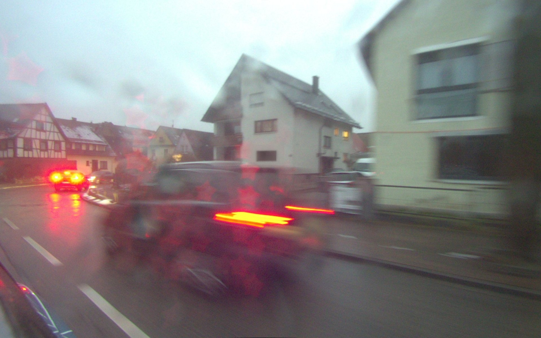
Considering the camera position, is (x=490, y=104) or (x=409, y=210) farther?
(x=409, y=210)

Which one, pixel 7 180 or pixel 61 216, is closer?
pixel 61 216

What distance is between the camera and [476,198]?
822 centimetres

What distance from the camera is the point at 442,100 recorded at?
8.77 meters

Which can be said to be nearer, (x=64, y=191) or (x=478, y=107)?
(x=478, y=107)

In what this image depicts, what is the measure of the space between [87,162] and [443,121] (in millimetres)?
48933

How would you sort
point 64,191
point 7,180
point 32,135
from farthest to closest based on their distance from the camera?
point 32,135 → point 7,180 → point 64,191

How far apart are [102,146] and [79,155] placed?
15.9ft

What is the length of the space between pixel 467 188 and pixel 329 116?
70.9 feet

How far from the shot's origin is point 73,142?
4178 centimetres

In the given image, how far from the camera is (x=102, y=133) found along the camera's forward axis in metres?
58.2

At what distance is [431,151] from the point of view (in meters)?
8.86

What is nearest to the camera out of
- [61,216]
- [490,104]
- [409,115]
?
[490,104]

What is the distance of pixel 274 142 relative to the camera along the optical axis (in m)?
26.9

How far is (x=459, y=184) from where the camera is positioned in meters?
8.46

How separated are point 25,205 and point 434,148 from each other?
1740 cm

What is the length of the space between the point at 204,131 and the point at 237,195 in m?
38.7

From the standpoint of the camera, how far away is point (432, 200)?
8.89 meters

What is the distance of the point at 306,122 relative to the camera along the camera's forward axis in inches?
1078

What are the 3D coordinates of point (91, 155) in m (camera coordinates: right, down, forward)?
(-27.79, -1.94, 44.62)

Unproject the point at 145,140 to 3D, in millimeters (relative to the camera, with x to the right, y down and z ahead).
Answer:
(-27431, -6035, 63800)

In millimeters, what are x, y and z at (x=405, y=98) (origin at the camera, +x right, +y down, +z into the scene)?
(4566, -2221, 9262)

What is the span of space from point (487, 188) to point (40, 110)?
134ft
